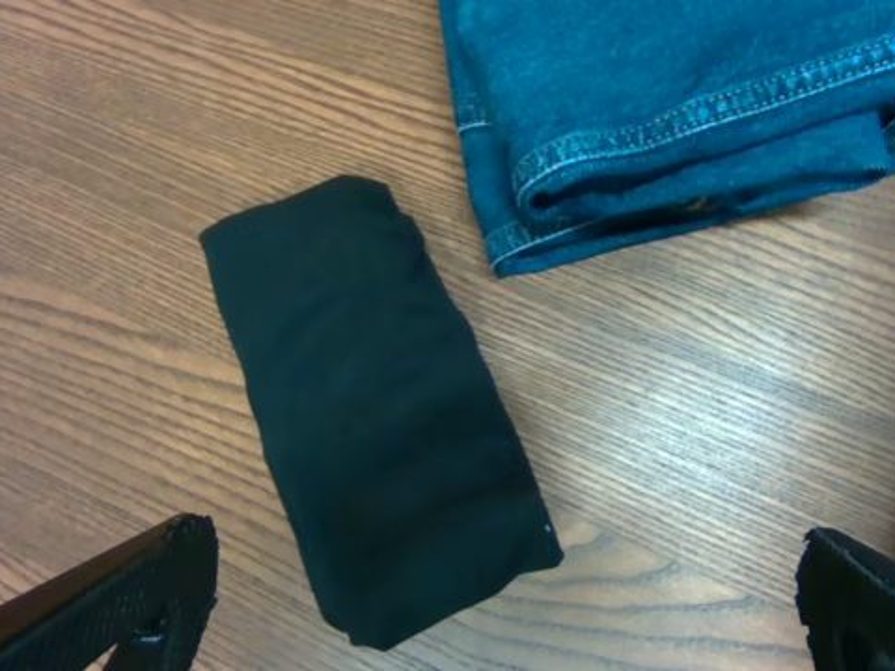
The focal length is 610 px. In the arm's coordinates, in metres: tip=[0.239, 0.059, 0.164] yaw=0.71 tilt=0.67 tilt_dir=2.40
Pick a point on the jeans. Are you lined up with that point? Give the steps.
Jeans: at (662, 114)
Spot straight below the gripper: (535, 500)
Error right in the image ≈ 0.046 m
Error up in the image ≈ 0.137 m
Image right, in the arm's axes = (cos(yaw), sin(yaw)) = (cos(0.71), sin(0.71)) = (0.758, 0.652)
Image up, in the arm's axes = (-sin(yaw), cos(yaw)) = (-0.652, 0.758)
Move = error right · image right + error up · image up = 0.046 · (0.758, 0.652) + 0.137 · (-0.652, 0.758) = (-0.054, 0.134) m
Target = tip + move = (0.239, 0.059) + (-0.054, 0.134) = (0.185, 0.193) m
Length of the move = √((-0.054)² + 0.134²) = 0.144 m
Lined up (within 0.02 m)? 0.144 ≥ 0.02, so no
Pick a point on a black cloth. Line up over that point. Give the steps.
Black cloth: at (398, 463)
Spot straight below the gripper: (535, 500)
Error right in the image ≈ -0.054 m
Error up in the image ≈ 0.014 m
Image right, in the arm's axes = (cos(yaw), sin(yaw)) = (cos(0.71), sin(0.71)) = (0.758, 0.652)
Image up, in the arm's axes = (-sin(yaw), cos(yaw)) = (-0.652, 0.758)
Move = error right · image right + error up · image up = -0.054 · (0.758, 0.652) + 0.014 · (-0.652, 0.758) = (-0.050, -0.025) m
Target = tip + move = (0.239, 0.059) + (-0.050, -0.025) = (0.189, 0.034) m
Length of the move = √((-0.050)² + (-0.025)²) = 0.056 m
Lined up already (within 0.02 m)? 0.056 ≥ 0.02, so no
